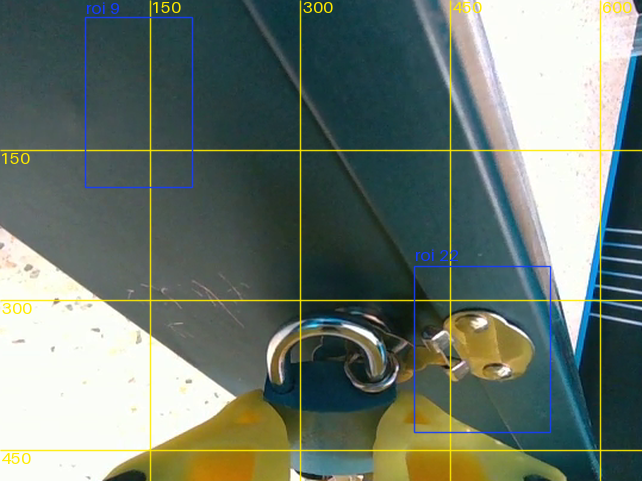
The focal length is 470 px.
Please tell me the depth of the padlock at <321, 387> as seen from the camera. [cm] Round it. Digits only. 8
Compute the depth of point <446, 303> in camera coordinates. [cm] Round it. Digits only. 7
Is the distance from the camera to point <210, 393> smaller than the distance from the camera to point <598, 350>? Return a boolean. true
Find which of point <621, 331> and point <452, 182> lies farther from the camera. point <621, 331>
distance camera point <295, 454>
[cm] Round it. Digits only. 9
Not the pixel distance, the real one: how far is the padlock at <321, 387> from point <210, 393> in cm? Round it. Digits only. 11
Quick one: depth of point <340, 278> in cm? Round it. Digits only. 7
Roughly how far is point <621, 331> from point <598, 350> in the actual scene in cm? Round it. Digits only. 4
